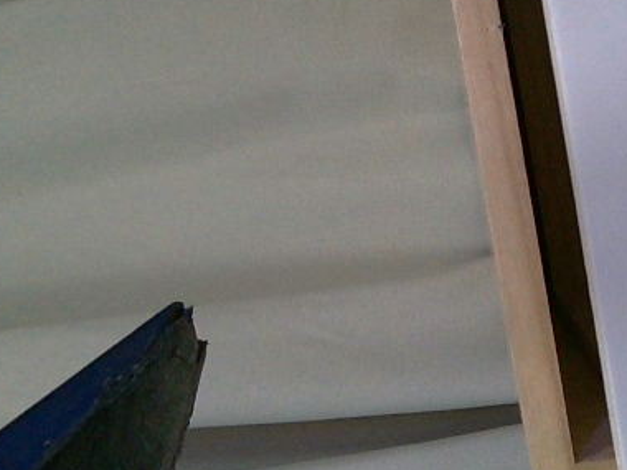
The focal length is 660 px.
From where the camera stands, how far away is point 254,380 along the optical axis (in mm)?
460

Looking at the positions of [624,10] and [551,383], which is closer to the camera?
[624,10]

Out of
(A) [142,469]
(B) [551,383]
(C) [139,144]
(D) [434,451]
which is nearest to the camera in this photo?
(A) [142,469]

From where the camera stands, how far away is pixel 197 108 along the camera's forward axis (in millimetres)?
470

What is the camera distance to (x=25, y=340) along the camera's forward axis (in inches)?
19.34

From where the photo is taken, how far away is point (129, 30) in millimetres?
465

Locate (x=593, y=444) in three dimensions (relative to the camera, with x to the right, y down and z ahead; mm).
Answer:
(76, 57, 174)

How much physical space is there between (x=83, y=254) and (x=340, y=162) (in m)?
0.200

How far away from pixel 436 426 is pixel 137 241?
24.7 centimetres

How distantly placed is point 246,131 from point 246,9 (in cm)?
8.3

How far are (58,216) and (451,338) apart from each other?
0.295 m

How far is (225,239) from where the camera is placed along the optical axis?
1.578 feet

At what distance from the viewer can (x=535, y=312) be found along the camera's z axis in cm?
17.1

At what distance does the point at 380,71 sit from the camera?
0.442 meters

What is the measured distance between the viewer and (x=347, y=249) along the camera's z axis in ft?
1.519

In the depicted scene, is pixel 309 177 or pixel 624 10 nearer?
pixel 624 10

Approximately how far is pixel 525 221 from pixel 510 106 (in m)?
0.030

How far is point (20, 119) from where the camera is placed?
1.611 ft

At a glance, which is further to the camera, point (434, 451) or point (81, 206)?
point (81, 206)

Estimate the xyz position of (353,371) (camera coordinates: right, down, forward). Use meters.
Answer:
(0.028, 0.091, 0.447)

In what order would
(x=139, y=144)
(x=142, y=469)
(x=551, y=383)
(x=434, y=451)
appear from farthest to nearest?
(x=139, y=144) → (x=434, y=451) → (x=551, y=383) → (x=142, y=469)

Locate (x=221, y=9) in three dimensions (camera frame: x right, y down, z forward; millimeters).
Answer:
(-62, -154, 450)

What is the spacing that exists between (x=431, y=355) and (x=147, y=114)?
258mm
